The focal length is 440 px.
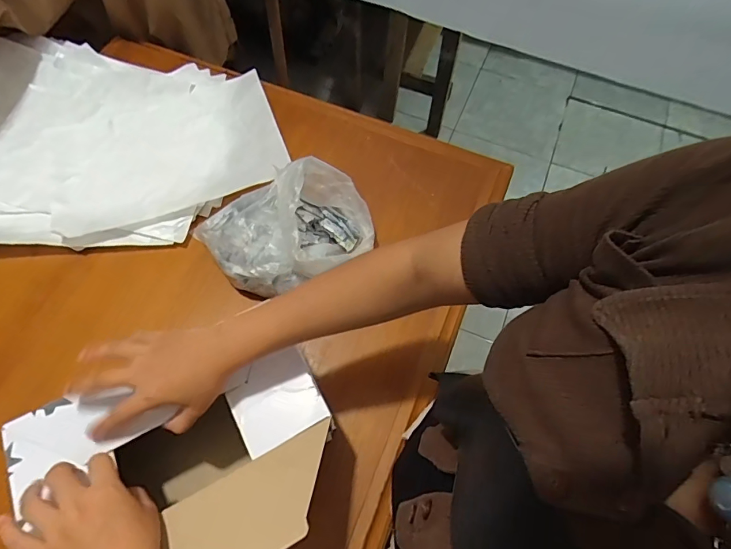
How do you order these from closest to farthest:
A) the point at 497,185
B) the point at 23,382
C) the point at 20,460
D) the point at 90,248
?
the point at 20,460
the point at 23,382
the point at 90,248
the point at 497,185

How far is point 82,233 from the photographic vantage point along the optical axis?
0.61 meters

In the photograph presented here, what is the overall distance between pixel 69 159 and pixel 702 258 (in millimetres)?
781

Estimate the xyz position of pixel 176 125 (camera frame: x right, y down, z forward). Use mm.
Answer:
(-304, -240, 707)

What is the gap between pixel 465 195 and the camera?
2.299 feet

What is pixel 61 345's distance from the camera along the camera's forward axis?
589 millimetres

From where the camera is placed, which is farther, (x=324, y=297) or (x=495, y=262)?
(x=324, y=297)

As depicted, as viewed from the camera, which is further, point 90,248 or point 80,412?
point 90,248

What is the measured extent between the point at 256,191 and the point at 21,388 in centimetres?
39.1

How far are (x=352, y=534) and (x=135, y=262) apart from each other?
1.514 ft

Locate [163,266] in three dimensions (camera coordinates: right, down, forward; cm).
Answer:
(-29.1, -1.2, 63.2)

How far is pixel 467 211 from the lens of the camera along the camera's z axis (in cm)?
70.3

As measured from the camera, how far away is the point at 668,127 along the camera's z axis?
5.413 feet

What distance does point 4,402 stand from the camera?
1.804ft

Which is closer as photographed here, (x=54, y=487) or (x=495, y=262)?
(x=495, y=262)

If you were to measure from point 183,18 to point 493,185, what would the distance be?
653 millimetres

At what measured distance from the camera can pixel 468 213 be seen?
704 millimetres

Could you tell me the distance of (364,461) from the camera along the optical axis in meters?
0.53

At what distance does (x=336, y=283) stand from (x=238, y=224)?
0.788 feet

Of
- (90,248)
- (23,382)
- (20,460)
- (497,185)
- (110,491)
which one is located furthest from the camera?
(497,185)

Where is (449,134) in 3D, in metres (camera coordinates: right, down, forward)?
(0.325, -0.538, 1.693)

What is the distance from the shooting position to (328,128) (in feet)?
2.46

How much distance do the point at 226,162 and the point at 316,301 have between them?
385 mm
